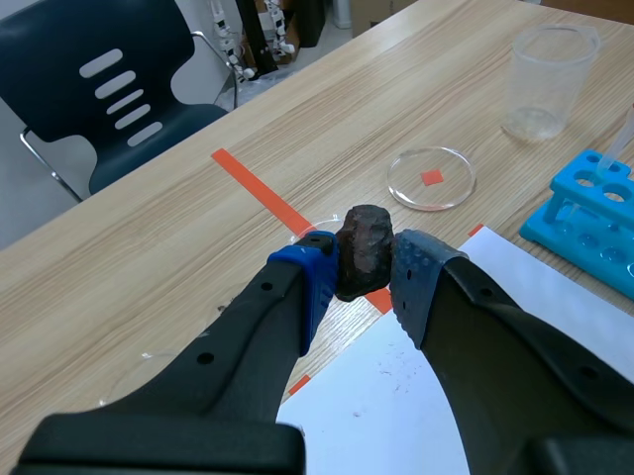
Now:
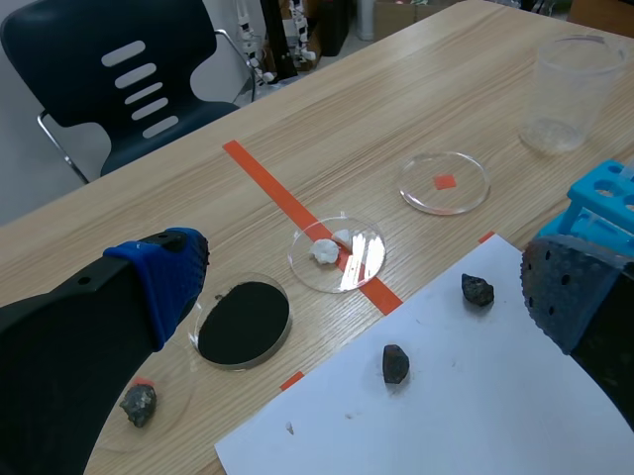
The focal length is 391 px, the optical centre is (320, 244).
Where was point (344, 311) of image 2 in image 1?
[344, 313]
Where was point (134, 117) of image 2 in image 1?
[117, 126]
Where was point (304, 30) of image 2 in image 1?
[281, 22]
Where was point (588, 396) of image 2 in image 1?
hidden
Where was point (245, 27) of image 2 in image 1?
[221, 24]
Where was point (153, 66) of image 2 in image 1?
[132, 74]
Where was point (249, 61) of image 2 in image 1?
[228, 60]
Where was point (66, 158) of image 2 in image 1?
[53, 174]
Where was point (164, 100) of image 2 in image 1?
[147, 107]
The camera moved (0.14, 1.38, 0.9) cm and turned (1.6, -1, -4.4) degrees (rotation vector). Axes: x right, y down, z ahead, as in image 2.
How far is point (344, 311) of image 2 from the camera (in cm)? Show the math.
Same point in image 1: (344, 313)
Lens distortion: small
Without the rotation = (344, 313) rotated by (-1.6, 1, 4.4) degrees = (345, 326)
Disparity in y = 326 - 311 = 15 px
Pixels from centre = 326 - 244 = 82 px
Depth = (focal length · move down - pixels from centre · move ahead) / disparity = (391 · 1.38 - 82 · 0.9) / 15 = (539.58 - 73.8) / 15 = 465.78 / 15 = 31.1 cm
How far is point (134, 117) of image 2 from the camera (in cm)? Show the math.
Same point in image 1: (117, 126)
Lens distortion: small
Without the rotation = (117, 126) rotated by (-1.6, 1, 4.4) degrees = (136, 124)
Disparity in y = 124 - 117 = 7 px, too small to triangulate
Depth by eye ≈ 93.5 cm
